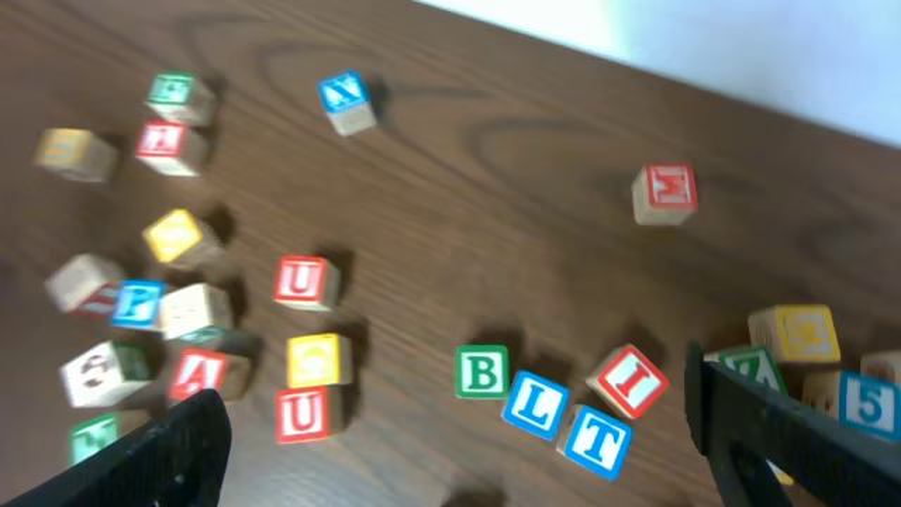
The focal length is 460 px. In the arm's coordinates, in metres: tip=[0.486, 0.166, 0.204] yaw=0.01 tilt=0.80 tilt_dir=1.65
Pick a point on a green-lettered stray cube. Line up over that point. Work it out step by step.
Green-lettered stray cube: at (483, 359)
Where the gripper would land: (471, 426)
Gap right in the picture ≈ 0.008 m
Gap up in the picture ≈ 0.037 m
Picture right, in the arm's axes = (cos(yaw), sin(yaw)) = (cos(0.01), sin(0.01)) = (1.000, 0.010)
Picture up, in the arm's axes = (-sin(yaw), cos(yaw)) = (-0.010, 1.000)
Move = gap right × picture right + gap up × picture up = 0.008 × (1.000, 0.010) + 0.037 × (-0.010, 1.000) = (0.008, 0.037) m
New position = tip + move = (0.486, 0.166) + (0.008, 0.037) = (0.494, 0.203) m
Length of the move = √(0.008² + 0.037²) = 0.038 m
Lined up to begin with (within 0.02 m)? 0.038 ≥ 0.02, so no
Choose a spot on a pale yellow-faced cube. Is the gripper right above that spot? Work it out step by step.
Pale yellow-faced cube: at (76, 154)
Where the gripper would land: (471, 426)
Gap right in the picture ≈ -0.290 m
Gap up in the picture ≈ 0.187 m
Picture right, in the arm's axes = (cos(yaw), sin(yaw)) = (cos(0.01), sin(0.01)) = (1.000, 0.010)
Picture up, in the arm's axes = (-sin(yaw), cos(yaw)) = (-0.010, 1.000)
Move = gap right × picture right + gap up × picture up = -0.290 × (1.000, 0.010) + 0.187 × (-0.010, 1.000) = (-0.292, 0.184) m
New position = tip + move = (0.486, 0.166) + (-0.292, 0.184) = (0.194, 0.350) m
Length of the move = √((-0.292)² + 0.184²) = 0.345 m
Lined up (within 0.02 m)? 0.345 ≥ 0.02, so no
